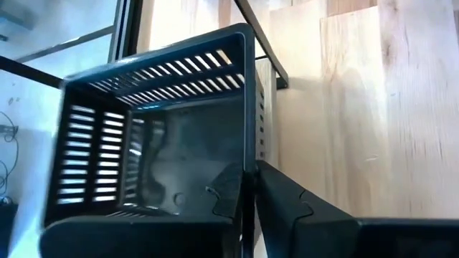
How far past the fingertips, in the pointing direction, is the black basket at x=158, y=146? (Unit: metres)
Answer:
0.079 m
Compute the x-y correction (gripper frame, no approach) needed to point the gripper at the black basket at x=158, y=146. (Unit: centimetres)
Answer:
left 7.0 cm, down 2.2 cm
